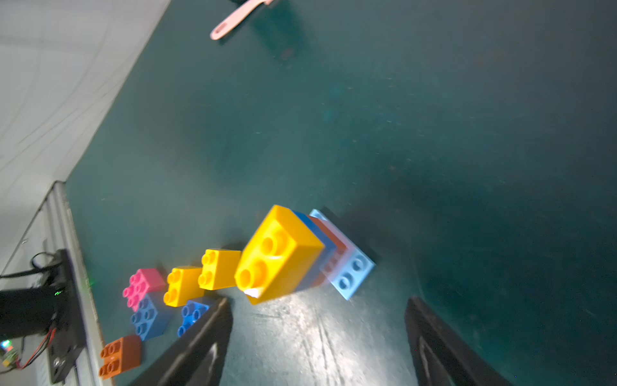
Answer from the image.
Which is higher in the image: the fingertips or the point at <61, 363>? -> The fingertips are higher in the image.
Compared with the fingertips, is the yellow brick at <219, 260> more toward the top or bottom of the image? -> The yellow brick at <219, 260> is closer to the top edge than the fingertips.
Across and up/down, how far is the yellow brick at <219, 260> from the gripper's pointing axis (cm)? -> Shift 8.7 centimetres left and 5.7 centimetres down.
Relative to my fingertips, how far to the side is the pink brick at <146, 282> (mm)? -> About 188 millimetres left, I think.
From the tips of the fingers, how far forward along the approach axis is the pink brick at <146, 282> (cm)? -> Roughly 11.2 centimetres.
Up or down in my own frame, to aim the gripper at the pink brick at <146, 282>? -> The gripper should go down.
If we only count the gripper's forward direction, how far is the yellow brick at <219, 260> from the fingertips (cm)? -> 9.0 centimetres from the fingertips.
